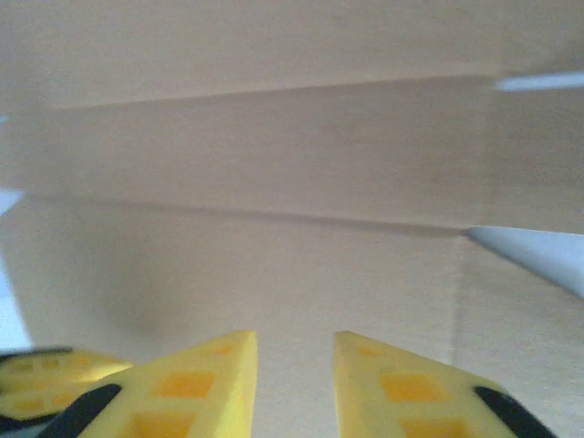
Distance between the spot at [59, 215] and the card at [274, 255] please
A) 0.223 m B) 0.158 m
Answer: B)
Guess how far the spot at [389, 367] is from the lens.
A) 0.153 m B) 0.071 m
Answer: B)
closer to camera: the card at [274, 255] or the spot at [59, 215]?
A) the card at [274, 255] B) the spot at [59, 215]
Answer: A)
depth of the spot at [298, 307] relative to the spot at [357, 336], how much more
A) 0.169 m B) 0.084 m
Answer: B)
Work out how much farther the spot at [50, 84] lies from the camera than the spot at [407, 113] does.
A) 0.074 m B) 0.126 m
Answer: A)
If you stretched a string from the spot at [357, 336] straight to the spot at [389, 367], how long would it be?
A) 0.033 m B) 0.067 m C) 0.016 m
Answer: C)
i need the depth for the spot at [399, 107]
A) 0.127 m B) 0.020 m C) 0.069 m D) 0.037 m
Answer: A)
